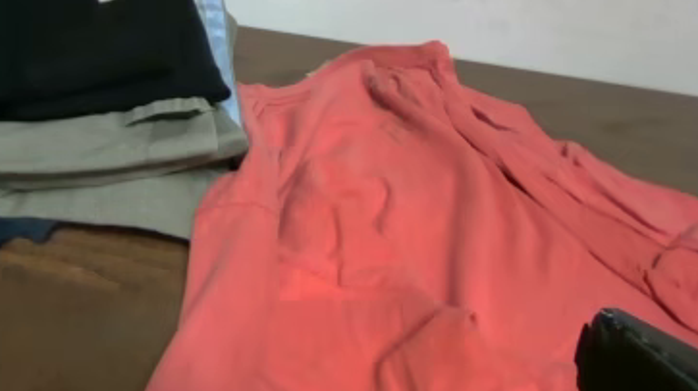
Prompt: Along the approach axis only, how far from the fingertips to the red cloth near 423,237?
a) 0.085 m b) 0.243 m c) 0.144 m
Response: b

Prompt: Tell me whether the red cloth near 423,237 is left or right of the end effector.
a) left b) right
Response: b

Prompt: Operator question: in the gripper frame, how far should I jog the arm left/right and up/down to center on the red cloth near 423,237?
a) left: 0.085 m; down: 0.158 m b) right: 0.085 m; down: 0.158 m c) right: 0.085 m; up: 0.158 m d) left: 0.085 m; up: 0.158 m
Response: b

